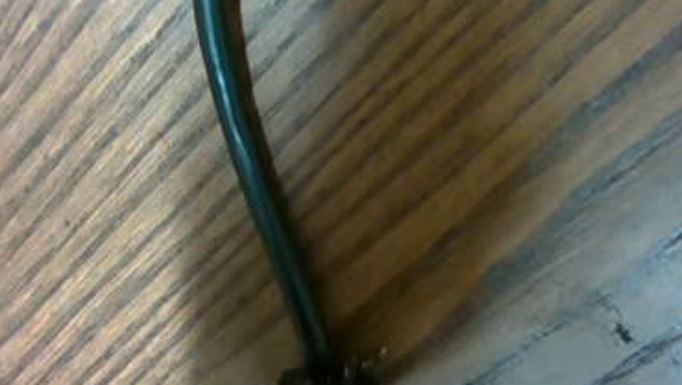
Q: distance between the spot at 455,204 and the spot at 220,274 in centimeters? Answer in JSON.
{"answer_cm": 3.9}
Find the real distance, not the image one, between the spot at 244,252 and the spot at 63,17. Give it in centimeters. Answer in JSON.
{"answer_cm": 4.4}
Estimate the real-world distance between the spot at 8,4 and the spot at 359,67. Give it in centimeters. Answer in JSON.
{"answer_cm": 5.4}
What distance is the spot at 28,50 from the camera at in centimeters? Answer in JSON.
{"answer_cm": 9.0}
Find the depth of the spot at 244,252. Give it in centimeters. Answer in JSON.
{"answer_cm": 9.4}
